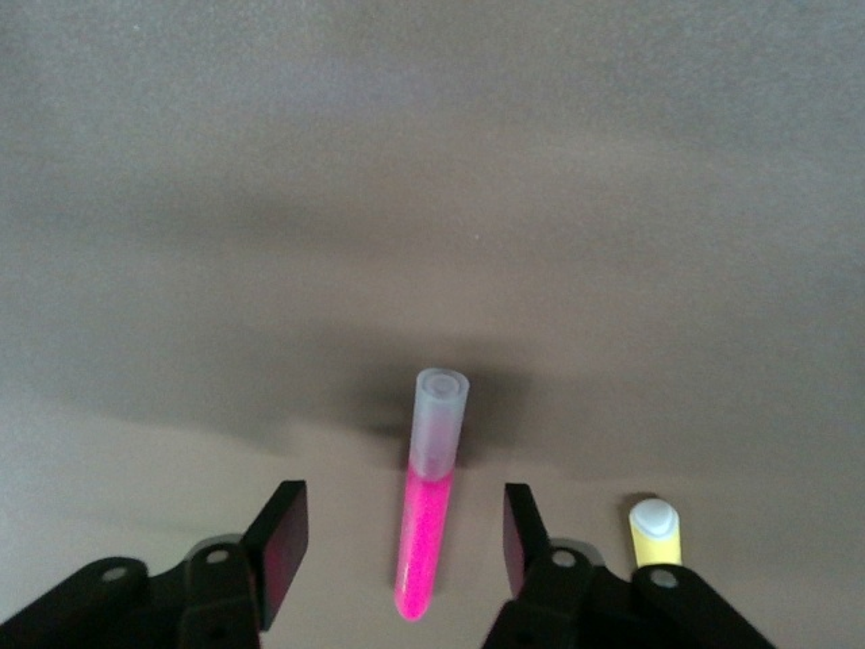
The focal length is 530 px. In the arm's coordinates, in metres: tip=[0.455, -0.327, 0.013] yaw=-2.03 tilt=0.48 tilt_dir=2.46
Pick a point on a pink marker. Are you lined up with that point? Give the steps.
Pink marker: at (422, 541)
Where the gripper would land: (410, 490)
Error right in the picture ≈ 0.003 m
Error up in the picture ≈ -0.029 m
Picture right, in the arm's axes = (cos(yaw), sin(yaw)) = (cos(-2.03), sin(-2.03)) = (-0.443, -0.896)
Picture up, in the arm's axes = (-sin(yaw), cos(yaw)) = (0.896, -0.443)
Move = error right × picture right + error up × picture up = 0.003 × (-0.443, -0.896) + (-0.029) × (0.896, -0.443) = (-0.027, 0.010) m
New position = tip + move = (0.455, -0.327) + (-0.027, 0.010) = (0.428, -0.317) m
Length of the move = √((-0.027)² + 0.010²) = 0.029 m
Lined up (within 0.02 m)? 0.029 ≥ 0.02, so no
